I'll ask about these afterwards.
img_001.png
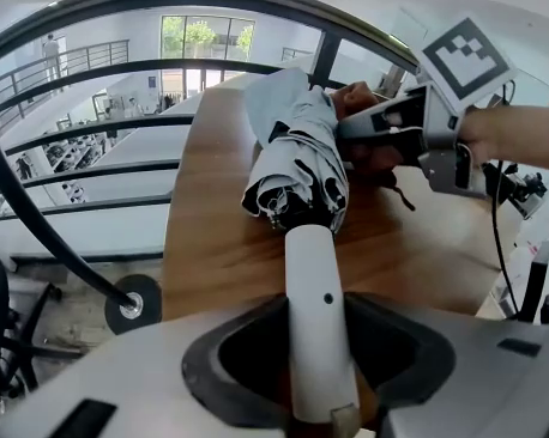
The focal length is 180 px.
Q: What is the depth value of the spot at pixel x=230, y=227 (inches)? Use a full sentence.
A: The distance between the lens and the spot at pixel x=230, y=227 is 5.7 inches.
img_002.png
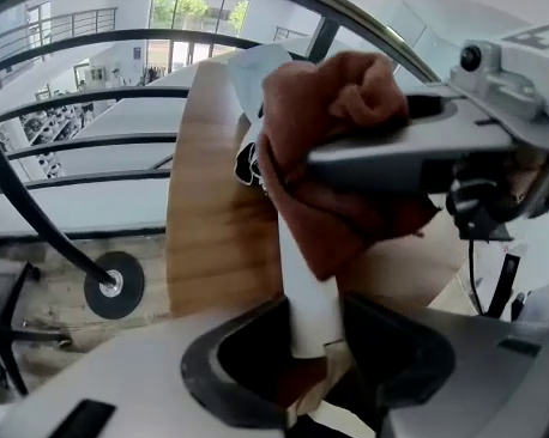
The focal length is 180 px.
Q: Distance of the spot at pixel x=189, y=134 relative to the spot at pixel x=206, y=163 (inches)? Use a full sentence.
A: The 3D distance between the spot at pixel x=206, y=163 and the spot at pixel x=189, y=134 comes to 2.1 inches.
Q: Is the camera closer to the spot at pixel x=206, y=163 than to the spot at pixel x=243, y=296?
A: no
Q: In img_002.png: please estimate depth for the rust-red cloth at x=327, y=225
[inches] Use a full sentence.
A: The rust-red cloth at x=327, y=225 lies at roughly 4.2 inches from the camera.
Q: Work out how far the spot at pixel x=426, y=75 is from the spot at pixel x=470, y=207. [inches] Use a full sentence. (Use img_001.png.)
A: The 3D distance between the spot at pixel x=426, y=75 and the spot at pixel x=470, y=207 comes to 11.6 inches.
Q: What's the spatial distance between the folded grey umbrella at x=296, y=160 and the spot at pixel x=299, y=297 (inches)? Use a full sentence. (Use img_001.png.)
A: The Euclidean distance from the folded grey umbrella at x=296, y=160 to the spot at pixel x=299, y=297 measures 3.4 inches.
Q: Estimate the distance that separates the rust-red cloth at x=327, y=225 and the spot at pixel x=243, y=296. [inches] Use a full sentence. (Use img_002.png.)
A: The distance of the rust-red cloth at x=327, y=225 from the spot at pixel x=243, y=296 is about 2.6 inches.
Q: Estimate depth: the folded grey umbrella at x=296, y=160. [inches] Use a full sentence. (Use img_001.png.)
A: Relative to the camera, the folded grey umbrella at x=296, y=160 sits at a depth of 4.6 inches.
